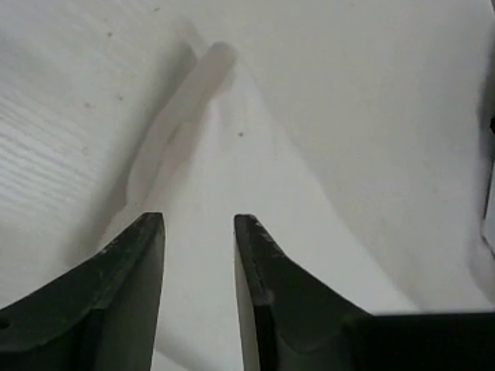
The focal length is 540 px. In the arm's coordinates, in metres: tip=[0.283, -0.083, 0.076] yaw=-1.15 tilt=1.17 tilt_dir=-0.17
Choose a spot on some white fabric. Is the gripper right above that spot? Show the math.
White fabric: at (215, 159)
Going straight down, the gripper lands at: (54, 212)
Error right in the image ≈ 0.078 m
Error up in the image ≈ 0.019 m
Image right, in the arm's axes = (cos(yaw), sin(yaw)) = (cos(-1.15), sin(-1.15)) = (0.408, -0.913)
Image up, in the arm's axes = (-sin(yaw), cos(yaw)) = (0.913, 0.408)
Move = error right · image right + error up · image up = 0.078 · (0.408, -0.913) + 0.019 · (0.913, 0.408) = (0.049, -0.063) m
New position = tip + move = (0.283, -0.083) + (0.049, -0.063) = (0.332, -0.146) m
Distance to move = √(0.049² + (-0.063)²) = 0.080 m
Lined up (within 0.02 m)? 0.080 ≥ 0.02, so no
